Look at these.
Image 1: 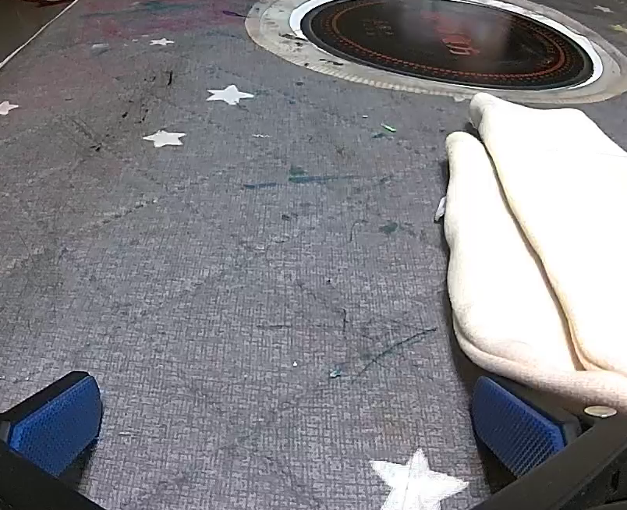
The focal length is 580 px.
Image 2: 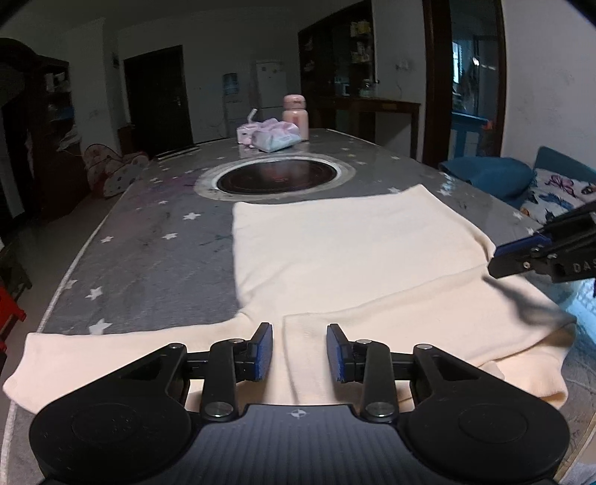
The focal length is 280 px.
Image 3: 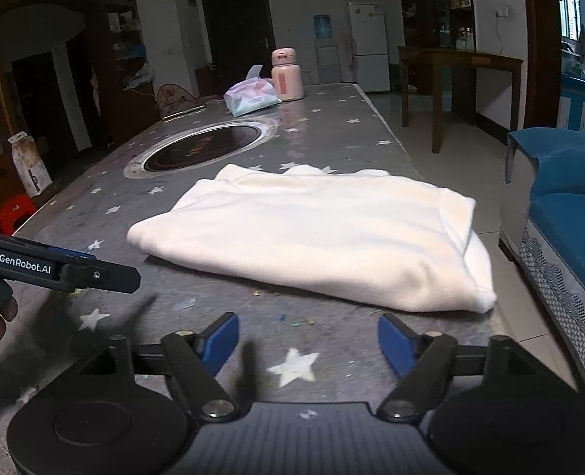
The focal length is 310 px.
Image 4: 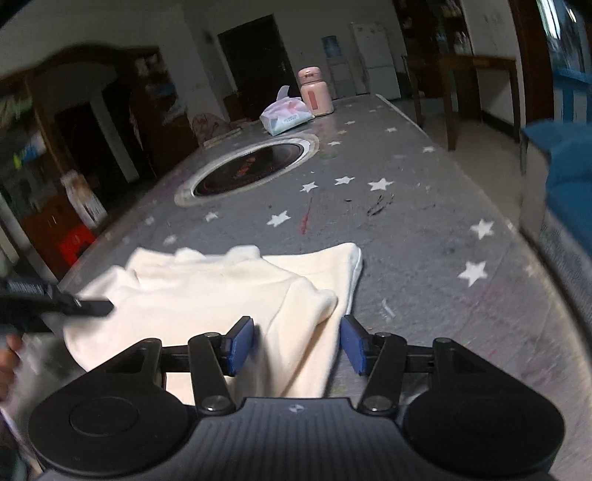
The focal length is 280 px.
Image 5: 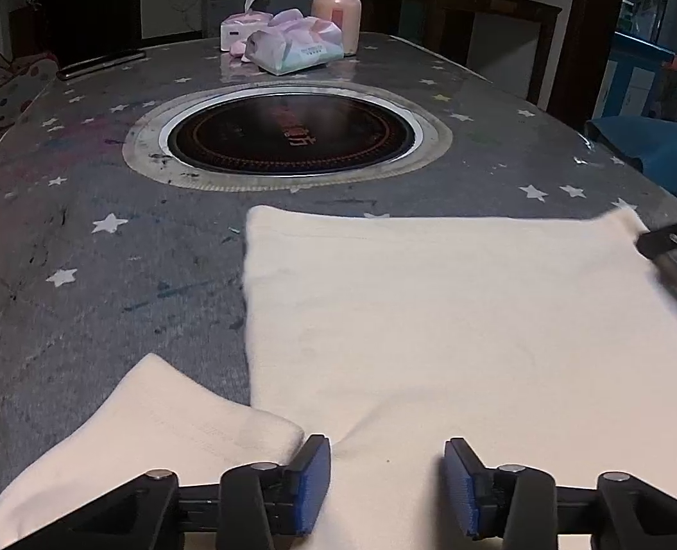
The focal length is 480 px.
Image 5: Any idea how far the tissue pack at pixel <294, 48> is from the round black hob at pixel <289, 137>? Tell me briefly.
About 24.1 cm apart.
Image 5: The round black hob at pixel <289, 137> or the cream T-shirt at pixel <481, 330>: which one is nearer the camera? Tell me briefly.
It looks like the cream T-shirt is nearer.
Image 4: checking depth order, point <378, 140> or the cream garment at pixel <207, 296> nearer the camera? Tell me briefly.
The cream garment at pixel <207, 296> is closer to the camera.
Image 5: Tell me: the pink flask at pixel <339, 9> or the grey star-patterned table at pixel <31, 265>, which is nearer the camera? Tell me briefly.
It's the grey star-patterned table.
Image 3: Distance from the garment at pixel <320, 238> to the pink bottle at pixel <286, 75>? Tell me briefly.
69.4 cm
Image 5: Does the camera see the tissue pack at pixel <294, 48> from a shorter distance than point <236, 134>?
no
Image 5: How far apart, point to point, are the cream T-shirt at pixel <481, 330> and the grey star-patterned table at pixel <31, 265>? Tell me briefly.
Straight line: 27.2 cm.
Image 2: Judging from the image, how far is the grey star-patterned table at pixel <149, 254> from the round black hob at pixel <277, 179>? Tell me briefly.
I'd say 28.9 cm.
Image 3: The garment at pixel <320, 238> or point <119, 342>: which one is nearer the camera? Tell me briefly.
Point <119, 342> is the nearer one.
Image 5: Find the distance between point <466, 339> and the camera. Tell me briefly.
Approximately 21.5 cm.
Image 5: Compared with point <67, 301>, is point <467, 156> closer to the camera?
no
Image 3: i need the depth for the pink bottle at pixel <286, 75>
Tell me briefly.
Roughly 74.4 cm from the viewpoint.
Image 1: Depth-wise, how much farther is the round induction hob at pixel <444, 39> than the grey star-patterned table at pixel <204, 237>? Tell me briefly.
Around 21.0 cm deeper.
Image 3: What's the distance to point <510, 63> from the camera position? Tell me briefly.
That's 156.1 cm.
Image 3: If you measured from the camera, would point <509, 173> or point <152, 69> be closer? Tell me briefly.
Pretty sure it's point <509, 173>.
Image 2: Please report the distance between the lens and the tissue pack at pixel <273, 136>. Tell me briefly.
The depth is 67.5 cm.
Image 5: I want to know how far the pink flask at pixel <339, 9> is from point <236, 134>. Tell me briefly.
The distance is about 37.7 cm.
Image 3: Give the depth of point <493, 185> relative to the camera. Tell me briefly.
About 157.5 cm from the camera.
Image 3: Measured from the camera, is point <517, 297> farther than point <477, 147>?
no
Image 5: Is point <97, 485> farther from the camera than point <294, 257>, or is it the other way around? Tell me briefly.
Point <294, 257> is more distant.
